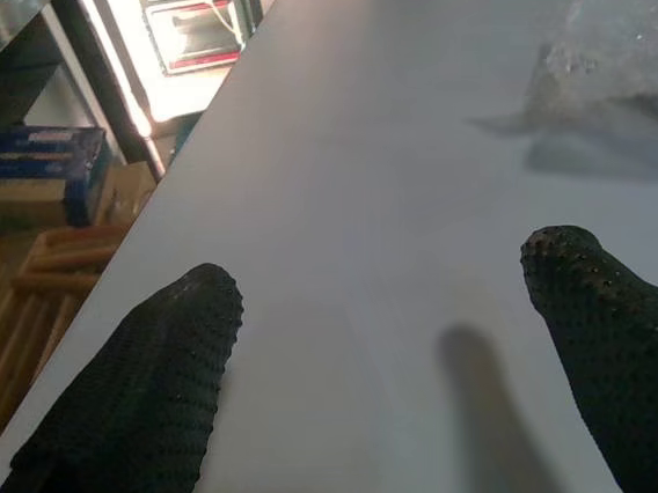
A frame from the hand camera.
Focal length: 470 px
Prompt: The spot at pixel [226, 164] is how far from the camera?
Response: about 21.6 centimetres

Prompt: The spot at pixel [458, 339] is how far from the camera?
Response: about 13.1 centimetres

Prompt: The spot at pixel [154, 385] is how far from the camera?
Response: about 6.5 centimetres

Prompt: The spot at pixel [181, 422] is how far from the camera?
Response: about 7.1 centimetres

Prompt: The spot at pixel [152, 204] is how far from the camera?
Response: about 20.1 centimetres

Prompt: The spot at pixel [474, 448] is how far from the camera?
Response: about 10.9 centimetres

